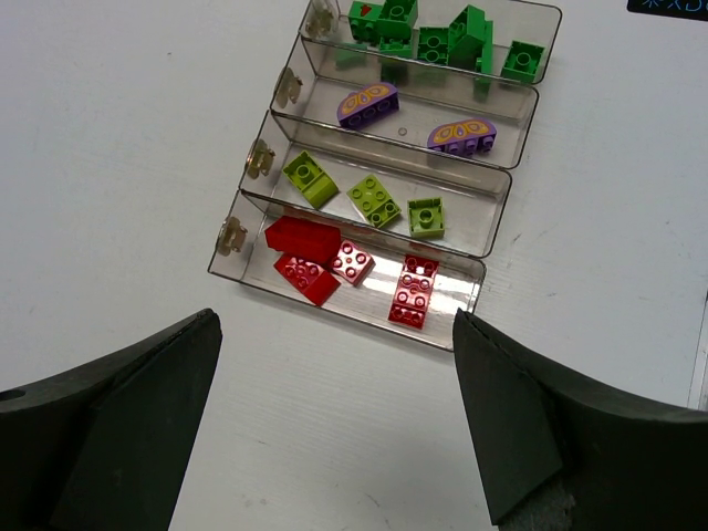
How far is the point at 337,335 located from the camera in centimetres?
41.7

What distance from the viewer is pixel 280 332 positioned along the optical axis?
0.426 metres

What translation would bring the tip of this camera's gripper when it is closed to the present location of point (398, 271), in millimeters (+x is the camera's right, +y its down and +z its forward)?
(49, -17, 267)

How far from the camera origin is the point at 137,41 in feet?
1.690

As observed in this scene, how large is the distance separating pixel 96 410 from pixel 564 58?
498mm

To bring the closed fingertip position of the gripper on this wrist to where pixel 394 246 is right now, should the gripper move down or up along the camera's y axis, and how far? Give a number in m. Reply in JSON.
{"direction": "up", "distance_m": 0.040}

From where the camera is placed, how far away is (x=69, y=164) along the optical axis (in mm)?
501

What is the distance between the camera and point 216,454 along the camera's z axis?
0.416m

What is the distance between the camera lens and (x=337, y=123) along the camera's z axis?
0.455 metres

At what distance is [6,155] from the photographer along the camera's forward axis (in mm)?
518

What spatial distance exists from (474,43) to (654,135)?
0.625ft

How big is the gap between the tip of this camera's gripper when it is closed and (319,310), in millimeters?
277

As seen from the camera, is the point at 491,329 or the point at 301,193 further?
the point at 301,193

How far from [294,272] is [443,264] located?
0.456 feet

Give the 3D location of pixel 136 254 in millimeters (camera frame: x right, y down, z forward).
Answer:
(-236, -18, 467)

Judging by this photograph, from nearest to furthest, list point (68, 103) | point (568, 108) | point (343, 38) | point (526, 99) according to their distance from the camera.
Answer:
point (526, 99) < point (568, 108) < point (343, 38) < point (68, 103)

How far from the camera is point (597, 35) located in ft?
1.405

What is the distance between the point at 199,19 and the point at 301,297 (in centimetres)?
35.7

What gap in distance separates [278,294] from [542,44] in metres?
0.356

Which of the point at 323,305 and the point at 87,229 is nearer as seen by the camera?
the point at 323,305

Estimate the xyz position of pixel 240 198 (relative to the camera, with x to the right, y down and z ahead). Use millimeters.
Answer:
(-104, -67, 397)

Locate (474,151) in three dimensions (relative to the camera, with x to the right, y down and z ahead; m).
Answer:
(0.115, -0.116, 0.414)

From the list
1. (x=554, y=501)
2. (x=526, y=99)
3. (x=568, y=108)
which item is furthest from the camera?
(x=568, y=108)

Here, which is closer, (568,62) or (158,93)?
(568,62)

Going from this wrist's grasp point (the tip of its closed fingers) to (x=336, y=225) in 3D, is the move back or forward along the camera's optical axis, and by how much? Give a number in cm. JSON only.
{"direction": "forward", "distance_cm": 23.9}

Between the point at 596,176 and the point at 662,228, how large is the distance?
7.3cm

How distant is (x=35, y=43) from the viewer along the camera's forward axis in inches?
21.24
